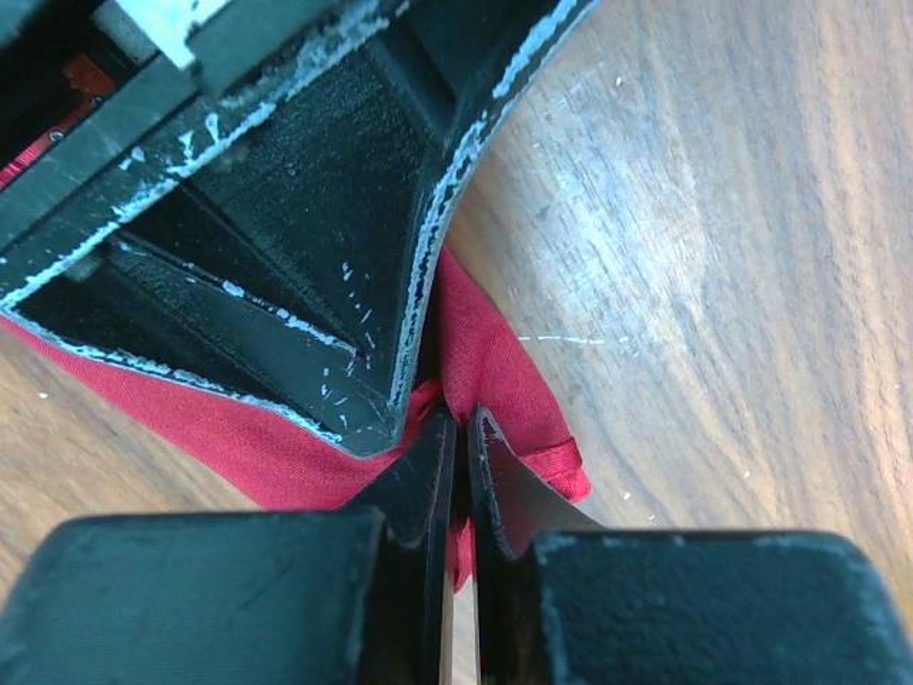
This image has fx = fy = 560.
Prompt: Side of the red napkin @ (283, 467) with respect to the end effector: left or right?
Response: Left.

